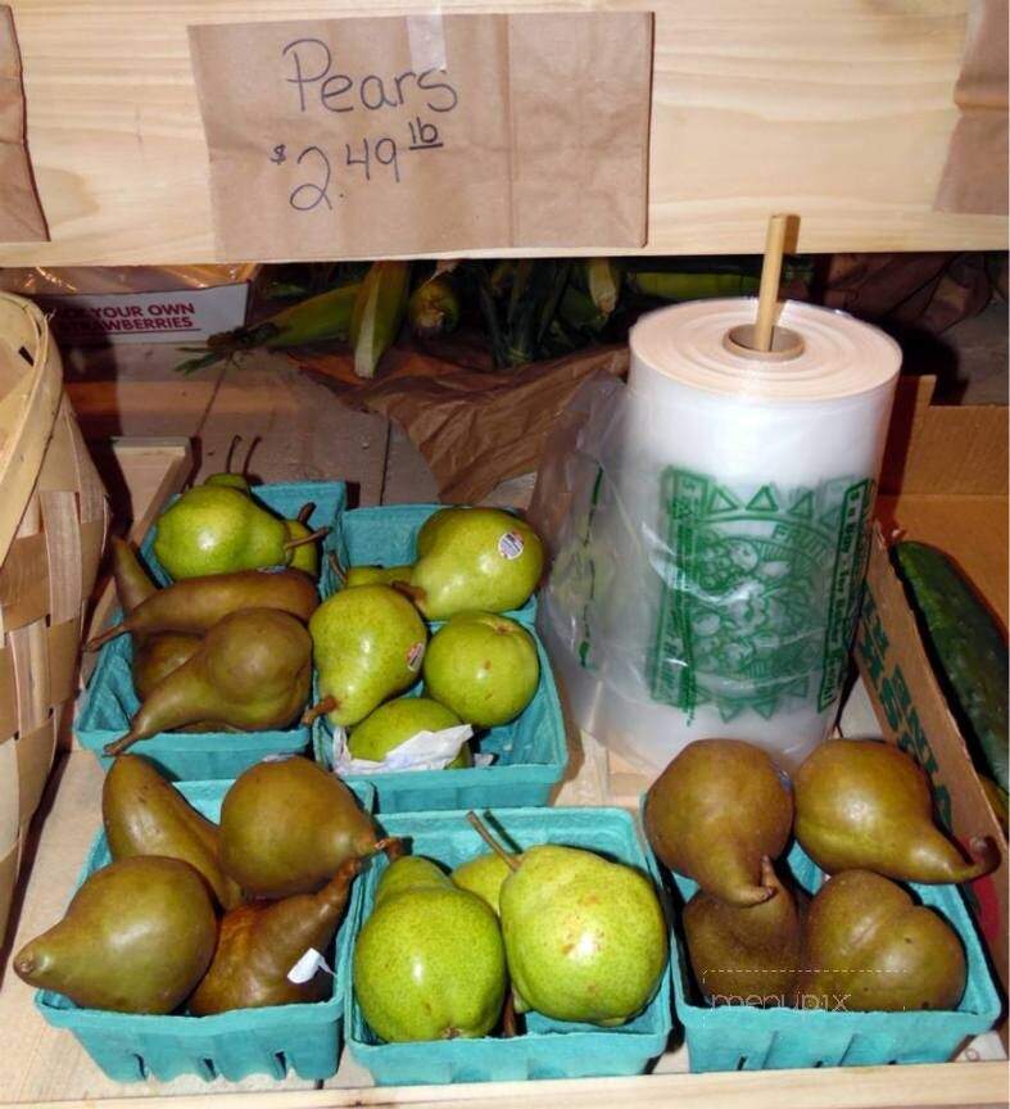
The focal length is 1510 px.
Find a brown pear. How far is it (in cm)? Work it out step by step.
Pixel: (216, 601)
Edges: (85, 644), (313, 583)
Size in the image = √((313 - 85)² + (644 - 583)²) = 236 px
Physical size ≈ 14.1 cm
Depth = focal length × physical size / size in the image = 1510 × 14.1 / 236 = 90.2 cm
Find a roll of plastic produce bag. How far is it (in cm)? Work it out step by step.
Pixel: (720, 533)
Edges: (651, 768), (786, 306)
Size in the image = √((786 - 651)² + (768 - 306)²) = 481 px
Physical size ≈ 26.1 cm
Depth = focal length × physical size / size in the image = 1510 × 26.1 / 481 = 81.9 cm
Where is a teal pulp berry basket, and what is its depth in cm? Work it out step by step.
Pixel: (220, 1031)
Edges: (50, 1023), (343, 1003)
Size in the image = √((343 - 50)² + (1023 - 1003)²) = 294 px
Physical size ≈ 14.1 cm
Depth = focal length × physical size / size in the image = 1510 × 14.1 / 294 = 72.4 cm
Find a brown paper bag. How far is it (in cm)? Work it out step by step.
Pixel: (425, 131)
Edges: (209, 139), (644, 127)
Size in the image = √((644 - 209)² + (139 - 127)²) = 435 px
Physical size ≈ 22.1 cm
Depth = focal length × physical size / size in the image = 1510 × 22.1 / 435 = 76.7 cm
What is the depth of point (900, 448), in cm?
116.9
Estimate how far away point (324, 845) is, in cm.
75.7
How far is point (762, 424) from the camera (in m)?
0.75
